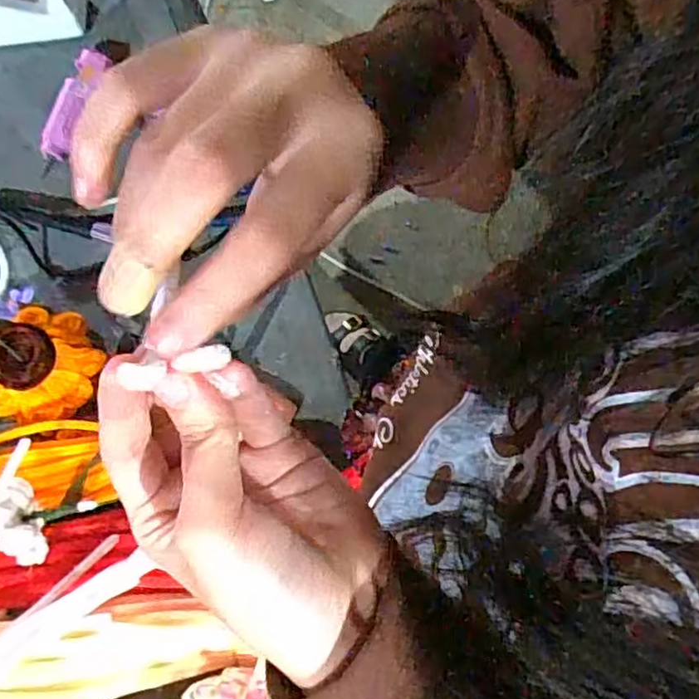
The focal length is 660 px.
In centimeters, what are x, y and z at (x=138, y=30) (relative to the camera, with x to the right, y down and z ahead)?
(-18.9, -28.4, 62.0)

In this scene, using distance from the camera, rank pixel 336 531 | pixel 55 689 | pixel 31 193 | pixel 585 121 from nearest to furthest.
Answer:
pixel 336 531 → pixel 585 121 → pixel 55 689 → pixel 31 193

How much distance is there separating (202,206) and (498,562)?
0.555 feet

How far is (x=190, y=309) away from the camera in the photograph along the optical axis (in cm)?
18.2

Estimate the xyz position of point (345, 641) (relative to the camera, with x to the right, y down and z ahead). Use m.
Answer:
(-0.001, 0.092, 0.203)

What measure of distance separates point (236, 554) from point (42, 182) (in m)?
0.505

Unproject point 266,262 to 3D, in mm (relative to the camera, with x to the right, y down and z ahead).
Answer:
(-23, -23, 182)

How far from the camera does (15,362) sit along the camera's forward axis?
19.90 inches

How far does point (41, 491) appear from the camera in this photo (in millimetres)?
485

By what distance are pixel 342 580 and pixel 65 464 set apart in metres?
0.346

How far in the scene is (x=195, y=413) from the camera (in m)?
0.199

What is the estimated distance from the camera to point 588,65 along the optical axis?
0.271m

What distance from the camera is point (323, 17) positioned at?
152.1 cm

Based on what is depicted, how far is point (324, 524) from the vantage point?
226mm

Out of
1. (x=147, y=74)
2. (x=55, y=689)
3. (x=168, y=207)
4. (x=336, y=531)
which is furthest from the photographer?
(x=55, y=689)

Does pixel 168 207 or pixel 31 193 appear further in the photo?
pixel 31 193

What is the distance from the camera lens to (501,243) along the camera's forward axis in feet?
1.023

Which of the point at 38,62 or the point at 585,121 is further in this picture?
the point at 38,62

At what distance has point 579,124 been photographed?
0.279 meters

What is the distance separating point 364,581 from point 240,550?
45 millimetres

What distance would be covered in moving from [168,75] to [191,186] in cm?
4.8

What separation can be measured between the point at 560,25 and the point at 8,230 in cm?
49.0

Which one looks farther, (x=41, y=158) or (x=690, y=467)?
(x=41, y=158)
